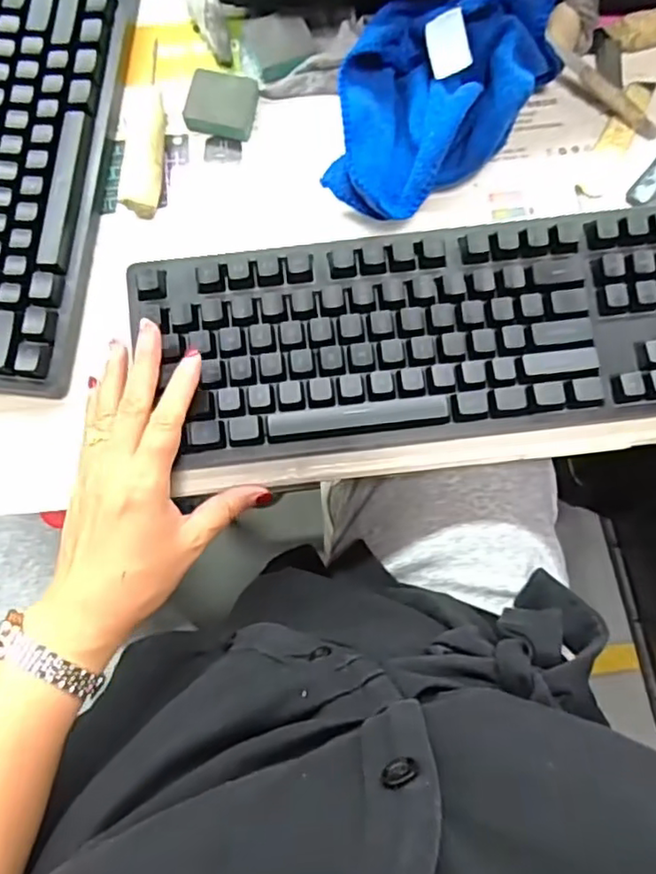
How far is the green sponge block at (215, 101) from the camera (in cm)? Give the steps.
Opposite edges: (186, 98), (256, 112)
Real size ≈ 5.1 cm
Apparent size = √((256 − 186)² + (112 − 98)²) = 71 px
Focal length ≈ 620 px
Depth = focal length × real size ÷ apparent size = 620 × 5.1 ÷ 71 = 44.5 cm
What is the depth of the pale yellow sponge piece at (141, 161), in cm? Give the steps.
Opposite edges: (156, 86), (137, 216)
Real size ≈ 9.2 cm
Apparent size = √((156 − 137)² + (216 − 86)²) = 131 px
Depth = focal length × real size ÷ apparent size = 620 × 9.2 ÷ 131 = 43.5 cm
